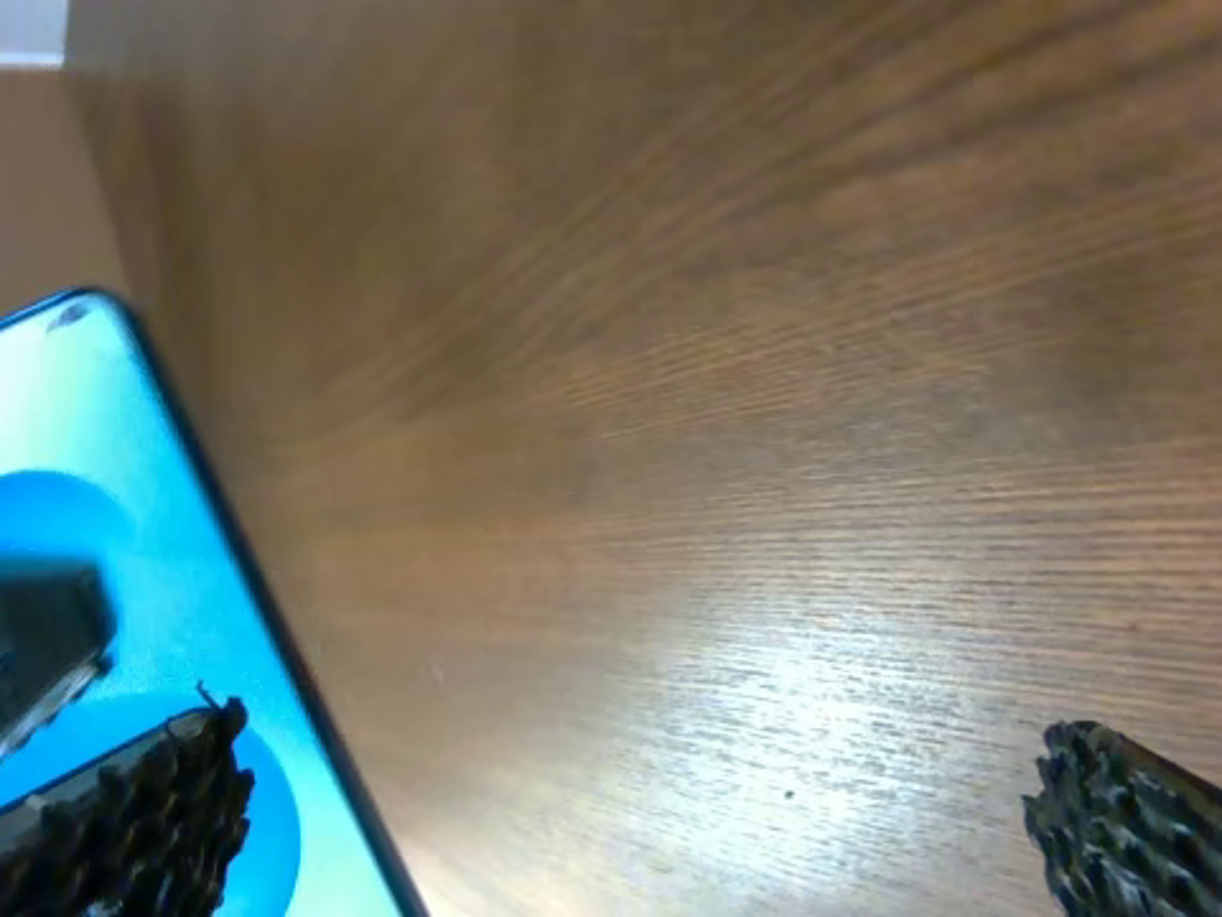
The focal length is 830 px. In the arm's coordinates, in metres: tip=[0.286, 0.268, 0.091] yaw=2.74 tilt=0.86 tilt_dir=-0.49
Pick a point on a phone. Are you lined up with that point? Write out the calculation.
Phone: at (21, 467)
Where the gripper would land if lowered vertically: (1040, 521)
Offset right in the image ≈ -0.129 m
Offset up in the image ≈ 0.008 m
Image right, in the arm's axes = (cos(yaw), sin(yaw)) = (cos(2.74), sin(2.74)) = (-0.920, 0.391)
Image up, in the arm's axes = (-sin(yaw), cos(yaw)) = (-0.391, -0.920)
Move = offset right × image right + offset up × image up = -0.129 × (-0.920, 0.391) + 0.008 × (-0.391, -0.920) = (0.116, -0.058) m
Goal = tip + move = (0.286, 0.268) + (0.116, -0.058) = (0.402, 0.210) m
Length of the move = √(0.116² + (-0.058)²) = 0.130 m
Lined up (within 0.02 m)? 0.130 ≥ 0.02, so no
